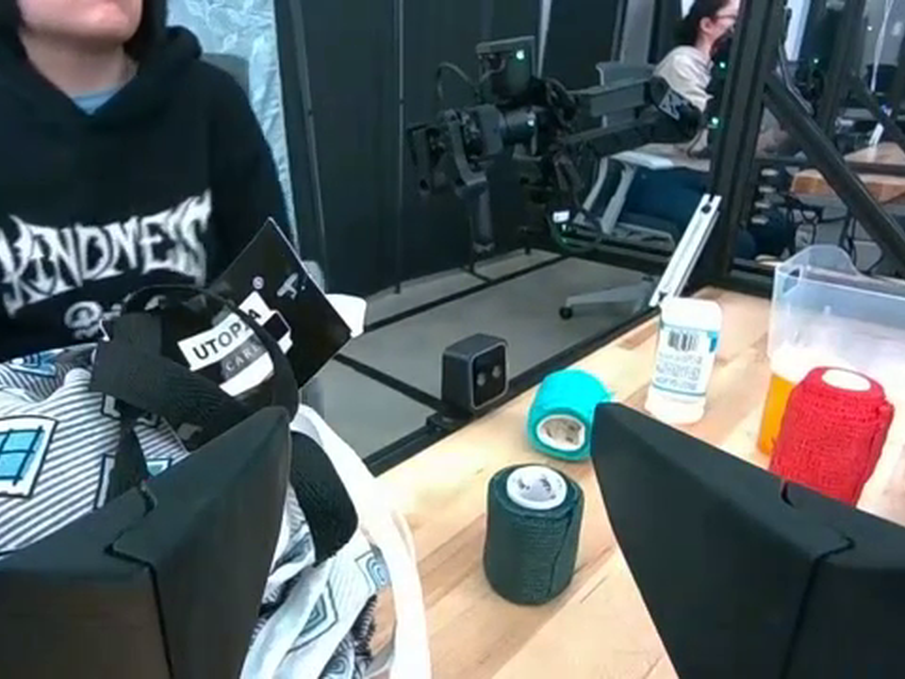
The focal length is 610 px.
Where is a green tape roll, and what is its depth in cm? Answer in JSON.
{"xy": [536, 498], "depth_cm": 28.9}
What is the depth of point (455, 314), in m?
2.893
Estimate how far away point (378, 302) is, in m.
3.043
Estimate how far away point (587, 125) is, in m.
0.854
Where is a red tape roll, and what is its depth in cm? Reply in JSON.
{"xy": [838, 417], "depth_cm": 27.2}
